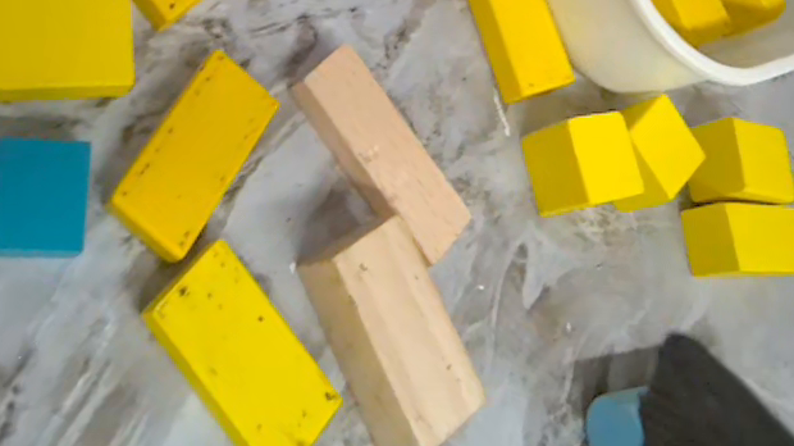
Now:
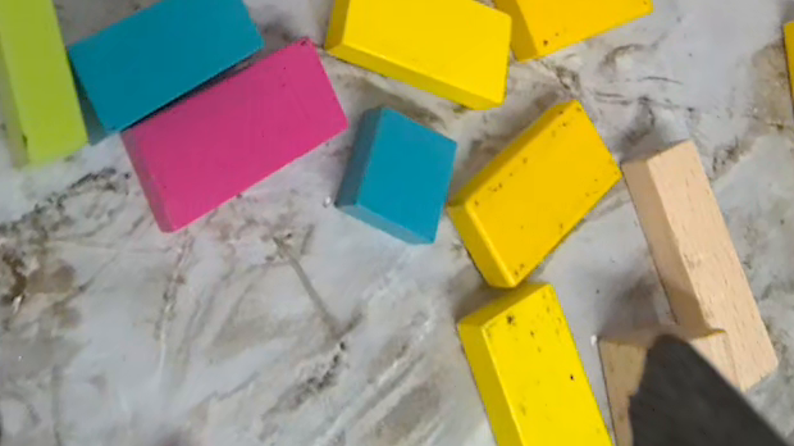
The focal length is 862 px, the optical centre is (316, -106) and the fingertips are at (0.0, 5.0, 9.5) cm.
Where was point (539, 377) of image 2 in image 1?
[226, 332]
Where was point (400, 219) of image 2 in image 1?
[40, 243]
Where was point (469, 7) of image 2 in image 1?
[78, 0]
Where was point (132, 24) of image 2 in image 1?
out of view
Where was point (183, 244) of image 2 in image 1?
out of view
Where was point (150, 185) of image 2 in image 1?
out of view
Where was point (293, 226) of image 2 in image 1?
out of view
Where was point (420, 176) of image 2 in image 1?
[56, 191]
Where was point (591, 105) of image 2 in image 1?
[242, 46]
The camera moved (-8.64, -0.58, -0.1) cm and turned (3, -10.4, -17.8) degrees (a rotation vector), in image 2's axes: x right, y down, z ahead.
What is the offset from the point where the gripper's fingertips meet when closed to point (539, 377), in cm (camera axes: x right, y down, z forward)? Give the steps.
Match in image 1: (226, 332)
Lens distortion: small
Corrected for the turn = (226, 332) rotated by (-3, 10.4, 17.8) degrees = (242, 356)
Disparity in x = 242 - 539 = -297 px
Pixels from centre = 242 - 316 = -74 px
Depth = (focal length * move right - pixels from centre * move ahead) / disparity = (862 * (-8.64) - (-74) * (-0.1)) / (-297) = (-7447.68 - 7.4) / (-297) = -7455.08 / (-297) = 25.1 cm
Right of the camera ~ 6.5 cm
Down from the camera ~ 13.1 cm
From the fingertips = (right, down, depth) - fingertips = (6.5, 13.1, 25.1) - (0.0, 5.0, 9.5) = (6.5, 8.1, 15.6) cm
Between the fingers? no
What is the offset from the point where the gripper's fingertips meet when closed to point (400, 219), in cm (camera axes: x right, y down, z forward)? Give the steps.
Match in image 1: (40, 243)
Lens distortion: small
Corrected for the turn = (40, 243) rotated by (-3, 10.4, 17.8) degrees = (103, 202)
Disparity in x = 103 - 400 = -297 px
Pixels from centre = 103 - 316 = -213 px
Depth = (focal length * move right - pixels from centre * move ahead) / disparity = (862 * (-8.64) - (-213) * (-0.1)) / (-297) = (-7447.68 - 21.3) / (-297) = -7468.98 / (-297) = 25.1 cm
Right of the camera ~ 2.5 cm
Down from the camera ~ 8.9 cm
From the fingertips = (right, down, depth) - fingertips = (2.5, 8.9, 25.1) - (0.0, 5.0, 9.5) = (2.5, 3.9, 15.6) cm
Between the fingers? no
